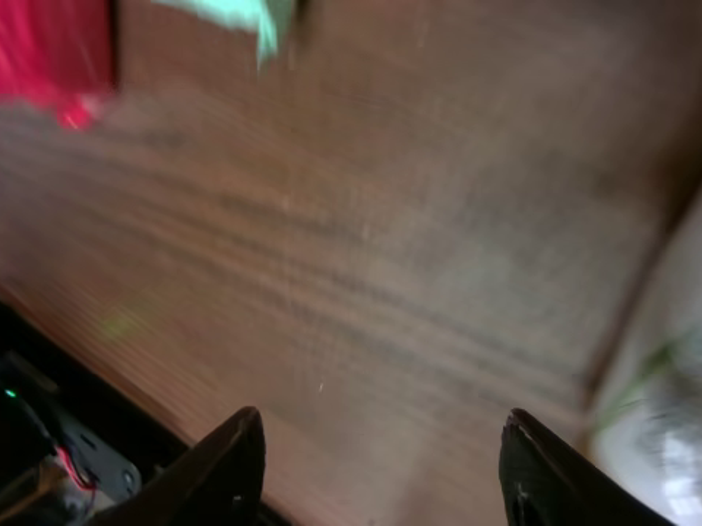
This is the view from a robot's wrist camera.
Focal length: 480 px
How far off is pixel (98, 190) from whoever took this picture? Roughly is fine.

9 in

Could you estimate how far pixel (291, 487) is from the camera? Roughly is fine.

10 in

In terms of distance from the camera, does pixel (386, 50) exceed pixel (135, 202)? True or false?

false

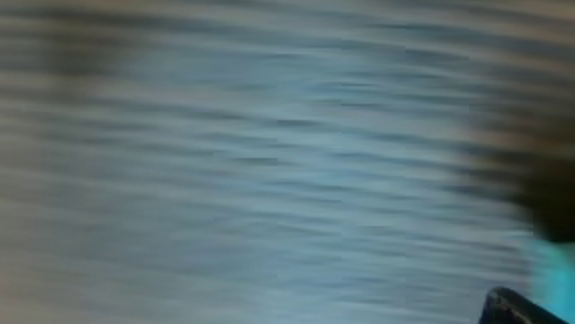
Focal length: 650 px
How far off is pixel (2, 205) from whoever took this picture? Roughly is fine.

5 in

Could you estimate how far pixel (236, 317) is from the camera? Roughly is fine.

5 in

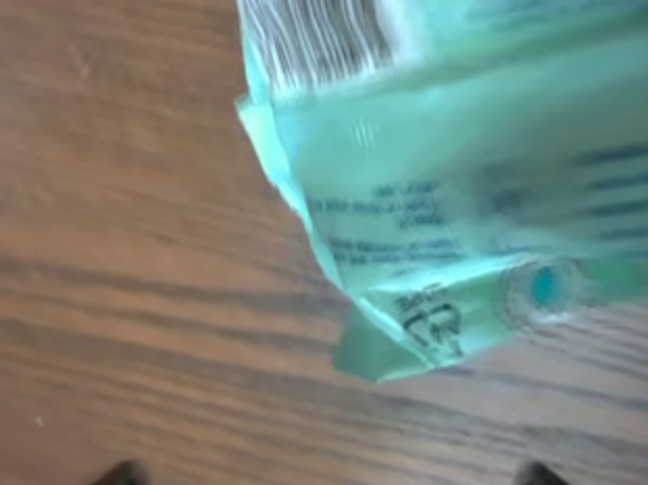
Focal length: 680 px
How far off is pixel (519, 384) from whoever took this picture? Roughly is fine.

5 in

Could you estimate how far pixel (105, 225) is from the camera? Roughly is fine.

6 in

